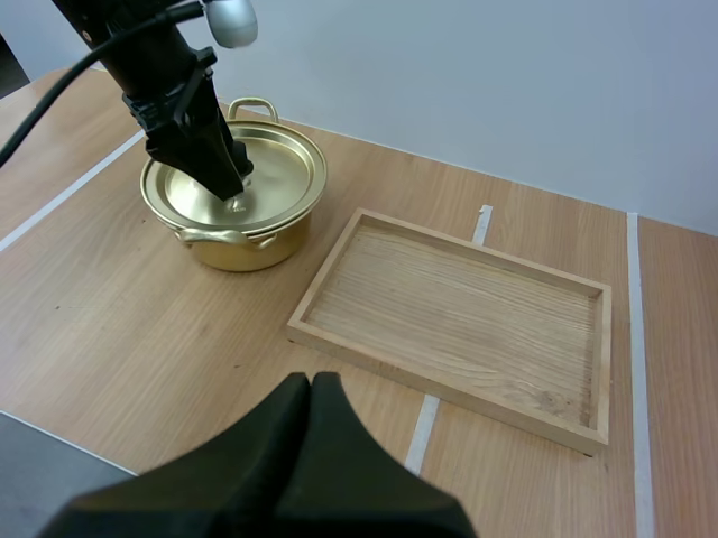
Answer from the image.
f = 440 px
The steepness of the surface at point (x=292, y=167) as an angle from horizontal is 10°.
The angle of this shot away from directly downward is 39°.
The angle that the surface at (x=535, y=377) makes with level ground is 0°.
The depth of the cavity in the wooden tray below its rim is 0.6 inches.
